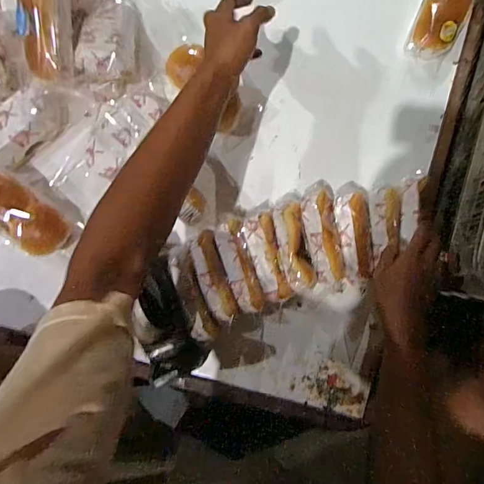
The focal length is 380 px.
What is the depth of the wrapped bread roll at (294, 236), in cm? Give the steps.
Endpoints: (283, 196), (302, 292)
True span: about 15.0 cm
Apparent span = sqrt((302 - 283)^2 + (292 - 196)^2) = 98 px
Distance from the camera = focal length * true span / apparent span = 380 * 15.0 / 98 = 58.2 cm
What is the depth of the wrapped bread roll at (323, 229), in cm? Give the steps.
Endpoints: (313, 183), (331, 290)
True span: about 16.7 cm
Apparent span = sqrt((331 - 313)^2 + (290 - 183)^2) = 109 px
Distance from the camera = focal length * true span / apparent span = 380 * 16.7 / 109 = 58.2 cm
